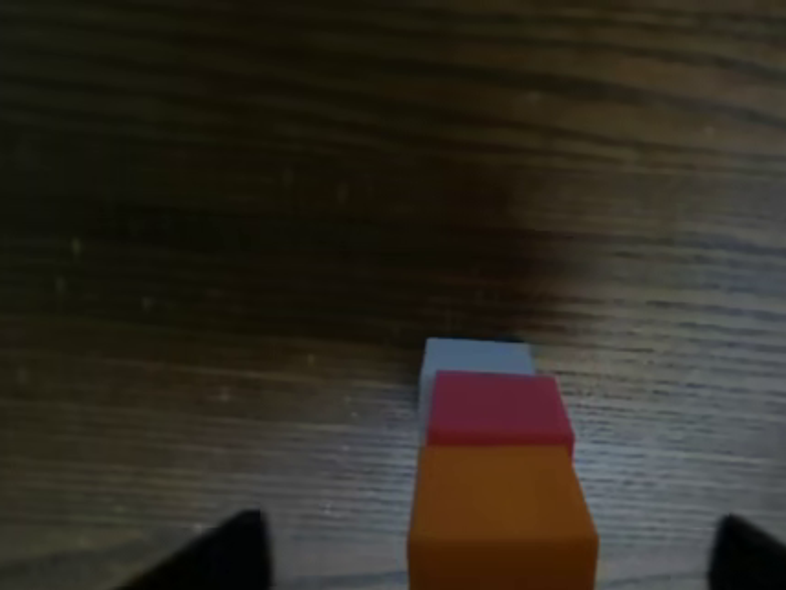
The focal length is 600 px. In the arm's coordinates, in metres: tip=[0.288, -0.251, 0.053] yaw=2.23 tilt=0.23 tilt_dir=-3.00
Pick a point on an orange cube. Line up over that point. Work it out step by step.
Orange cube: pixel (501, 524)
Going straight down, the gripper lands at: (483, 551)
Gap right in the picture ≈ 0.002 m
Gap up in the picture ≈ 0.012 m
Picture right, in the arm's axes = (cos(yaw), sin(yaw)) = (cos(2.23), sin(2.23)) = (-0.612, 0.790)
Picture up, in the arm's axes = (-sin(yaw), cos(yaw)) = (-0.790, -0.612)
Move = gap right × picture right + gap up × picture up = 0.002 × (-0.612, 0.790) + 0.012 × (-0.790, -0.612) = (-0.011, -0.006) m
Goal = tip + move = (0.288, -0.251) + (-0.011, -0.006) = (0.277, -0.257) m
Distance to move = √((-0.011)² + (-0.006)²) = 0.013 m
Lined up to begin with (within 0.02 m)? 0.013 < 0.02, so yes
